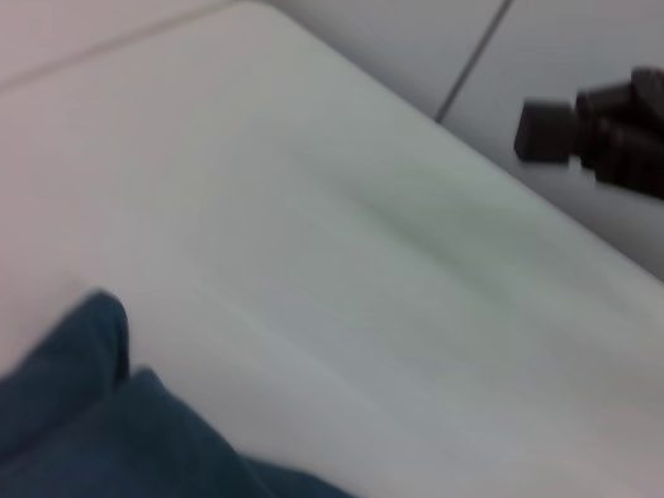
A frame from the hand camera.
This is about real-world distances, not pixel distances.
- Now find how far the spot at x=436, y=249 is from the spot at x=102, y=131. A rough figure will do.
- approximately 8 inches
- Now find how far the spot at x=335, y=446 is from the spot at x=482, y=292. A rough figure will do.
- approximately 6 inches
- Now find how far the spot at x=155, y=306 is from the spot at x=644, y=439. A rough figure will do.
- approximately 11 inches
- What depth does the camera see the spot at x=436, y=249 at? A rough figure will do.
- approximately 19 inches
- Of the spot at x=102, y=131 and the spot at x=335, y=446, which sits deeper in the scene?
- the spot at x=102, y=131
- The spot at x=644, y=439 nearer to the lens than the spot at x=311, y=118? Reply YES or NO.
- YES
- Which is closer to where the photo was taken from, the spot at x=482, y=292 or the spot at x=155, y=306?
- the spot at x=155, y=306
